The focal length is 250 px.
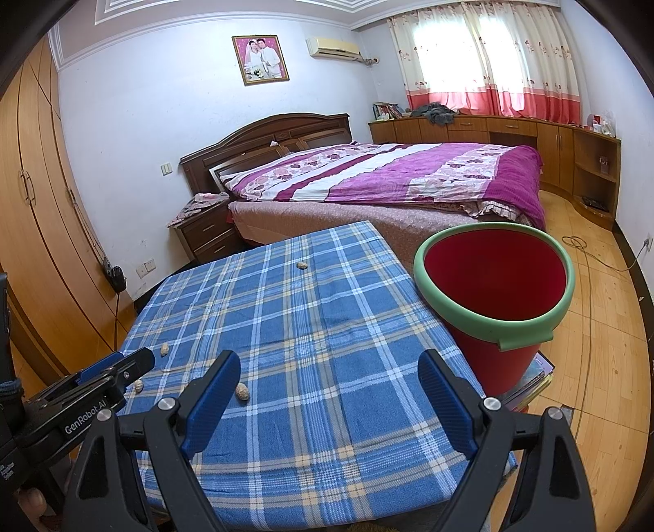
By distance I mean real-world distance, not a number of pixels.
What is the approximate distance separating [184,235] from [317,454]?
71.36 inches

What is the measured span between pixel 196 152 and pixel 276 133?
853mm

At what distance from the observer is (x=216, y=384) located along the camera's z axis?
8.6 centimetres

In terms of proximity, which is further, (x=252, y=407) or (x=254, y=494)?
(x=252, y=407)

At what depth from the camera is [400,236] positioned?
82.8 centimetres

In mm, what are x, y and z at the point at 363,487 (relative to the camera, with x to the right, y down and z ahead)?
(28, 160, 149)

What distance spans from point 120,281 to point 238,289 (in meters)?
1.464

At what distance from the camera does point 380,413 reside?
204 mm

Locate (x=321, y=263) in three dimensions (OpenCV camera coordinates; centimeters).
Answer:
(-1.1, -3.8, 45.3)

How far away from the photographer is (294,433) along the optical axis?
204mm

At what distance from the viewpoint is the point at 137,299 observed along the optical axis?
1.682 meters

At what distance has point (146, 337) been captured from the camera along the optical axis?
38.9cm

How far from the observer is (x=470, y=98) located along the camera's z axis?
2119mm

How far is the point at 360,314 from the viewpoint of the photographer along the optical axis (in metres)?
0.320

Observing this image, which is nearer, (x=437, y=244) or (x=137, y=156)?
(x=437, y=244)

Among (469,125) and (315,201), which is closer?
(315,201)

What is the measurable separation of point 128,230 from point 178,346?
6.099 ft

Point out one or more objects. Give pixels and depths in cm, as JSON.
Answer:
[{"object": "bucket", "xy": [495, 287], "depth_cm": 41.7}]
